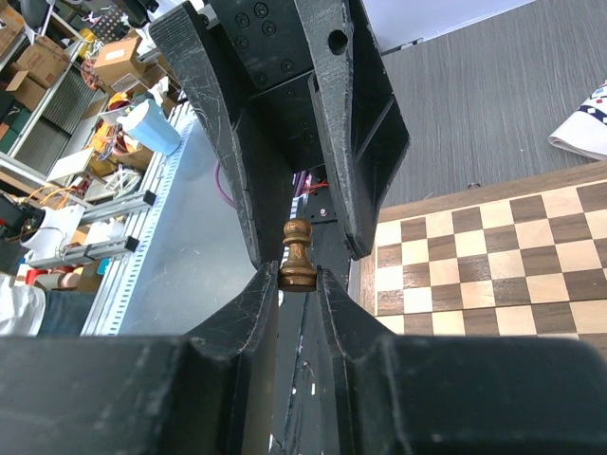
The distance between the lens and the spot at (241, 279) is 59 cm.
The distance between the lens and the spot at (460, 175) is 48 cm.
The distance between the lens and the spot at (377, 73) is 16 cm.
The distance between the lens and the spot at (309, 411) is 44 cm.
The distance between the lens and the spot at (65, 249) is 88 cm.
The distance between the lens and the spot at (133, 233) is 83 cm.
